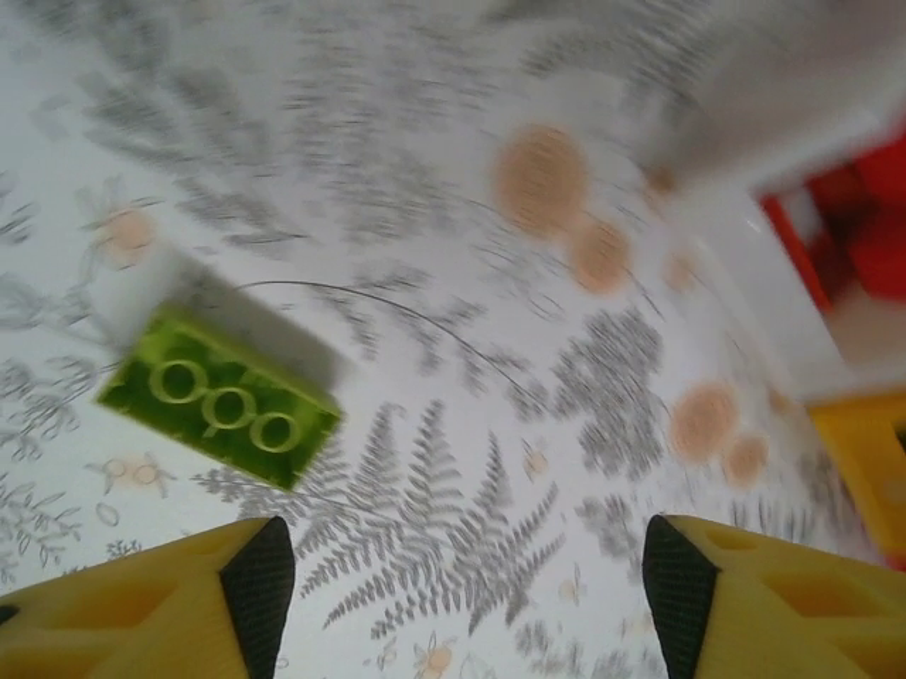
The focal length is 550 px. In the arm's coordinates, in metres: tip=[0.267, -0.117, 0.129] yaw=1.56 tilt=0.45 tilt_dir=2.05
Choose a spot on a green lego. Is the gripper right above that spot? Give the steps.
Green lego: at (218, 401)
Going straight down, the gripper lands at: (337, 367)
Gap right in the picture ≈ -0.040 m
Gap up in the picture ≈ 0.001 m
Picture right, in the arm's axes = (cos(yaw), sin(yaw)) = (cos(1.56), sin(1.56)) = (0.011, 1.000)
Picture up, in the arm's axes = (-sin(yaw), cos(yaw)) = (-1.000, 0.011)
Move = gap right × picture right + gap up × picture up = -0.040 × (0.011, 1.000) + 0.001 × (-1.000, 0.011) = (-0.001, -0.040) m
Target = tip + move = (0.267, -0.117) + (-0.001, -0.040) = (0.266, -0.157) m
Length of the move = √((-0.001)² + (-0.040)²) = 0.040 m
Lined up (within 0.02 m)? 0.040 ≥ 0.02, so no
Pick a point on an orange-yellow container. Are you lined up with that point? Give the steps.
Orange-yellow container: at (871, 451)
Going straight down, the gripper lands at: (337, 367)
Gap right in the picture ≈ 0.239 m
Gap up in the picture ≈ -0.062 m
Picture right, in the arm's axes = (cos(yaw), sin(yaw)) = (cos(1.56), sin(1.56)) = (0.011, 1.000)
Picture up, in the arm's axes = (-sin(yaw), cos(yaw)) = (-1.000, 0.011)
Move = gap right × picture right + gap up × picture up = 0.239 × (0.011, 1.000) + (-0.062) × (-1.000, 0.011) = (0.065, 0.238) m
Target = tip + move = (0.267, -0.117) + (0.065, 0.238) = (0.332, 0.121) m
Length of the move = √(0.065² + 0.238²) = 0.247 m
Lined up (within 0.02 m)? 0.247 ≥ 0.02, so no
